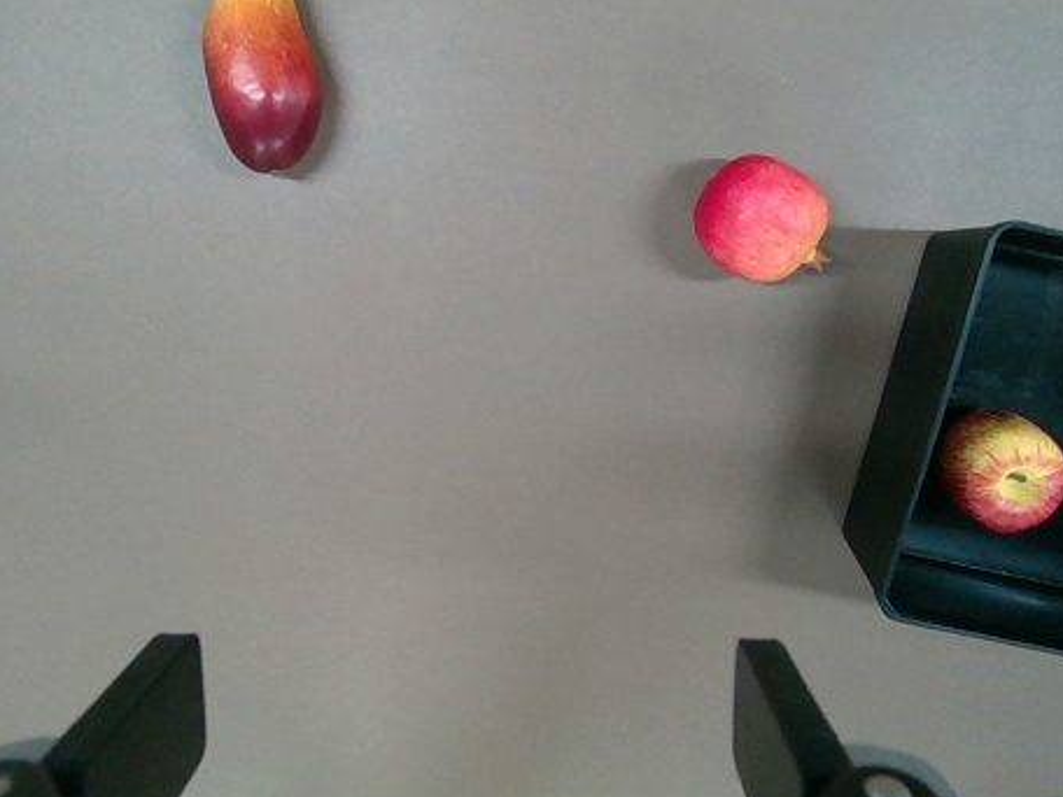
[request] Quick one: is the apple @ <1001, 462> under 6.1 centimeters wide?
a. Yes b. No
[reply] b
